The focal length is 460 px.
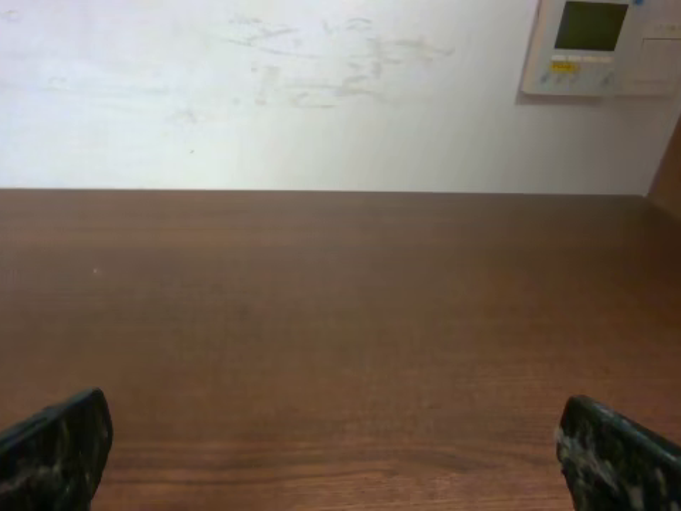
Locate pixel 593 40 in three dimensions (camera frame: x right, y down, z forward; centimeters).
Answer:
(30.7, -26.1, 55.4)

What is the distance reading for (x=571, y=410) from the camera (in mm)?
92

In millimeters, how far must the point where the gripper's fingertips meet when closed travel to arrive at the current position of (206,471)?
207

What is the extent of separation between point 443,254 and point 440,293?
75mm

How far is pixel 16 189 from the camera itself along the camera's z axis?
0.581 metres

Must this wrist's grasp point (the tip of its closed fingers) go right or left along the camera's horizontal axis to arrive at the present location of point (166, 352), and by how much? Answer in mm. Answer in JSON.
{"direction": "left", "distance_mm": 131}

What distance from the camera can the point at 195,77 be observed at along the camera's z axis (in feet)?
1.769

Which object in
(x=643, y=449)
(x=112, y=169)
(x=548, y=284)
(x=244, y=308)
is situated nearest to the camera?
(x=643, y=449)

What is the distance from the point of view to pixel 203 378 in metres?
0.328

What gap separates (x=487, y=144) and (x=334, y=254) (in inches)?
11.24

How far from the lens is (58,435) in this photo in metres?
0.078

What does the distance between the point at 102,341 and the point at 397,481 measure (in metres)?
0.242

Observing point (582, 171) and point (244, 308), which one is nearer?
point (244, 308)

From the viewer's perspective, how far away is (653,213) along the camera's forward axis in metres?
0.638

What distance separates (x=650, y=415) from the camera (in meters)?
0.322

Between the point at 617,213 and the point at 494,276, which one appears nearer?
the point at 494,276

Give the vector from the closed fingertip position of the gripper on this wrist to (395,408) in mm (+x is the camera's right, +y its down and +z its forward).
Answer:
(38, 70, 220)

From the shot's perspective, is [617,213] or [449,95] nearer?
[449,95]

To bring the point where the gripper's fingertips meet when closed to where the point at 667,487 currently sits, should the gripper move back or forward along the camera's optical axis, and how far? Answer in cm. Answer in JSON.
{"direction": "back", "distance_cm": 2.9}

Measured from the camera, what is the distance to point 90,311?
1.254 ft

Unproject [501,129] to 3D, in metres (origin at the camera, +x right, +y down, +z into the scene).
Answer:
(0.214, -0.167, 0.612)

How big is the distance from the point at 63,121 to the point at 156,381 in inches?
15.48

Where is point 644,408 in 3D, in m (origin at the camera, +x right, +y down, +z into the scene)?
(0.218, 0.109, 0.328)

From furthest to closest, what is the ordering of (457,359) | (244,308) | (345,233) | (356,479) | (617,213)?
(617,213), (345,233), (244,308), (457,359), (356,479)

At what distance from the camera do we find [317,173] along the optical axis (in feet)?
2.021

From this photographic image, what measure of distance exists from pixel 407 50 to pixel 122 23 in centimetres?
32.6

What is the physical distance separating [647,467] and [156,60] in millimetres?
584
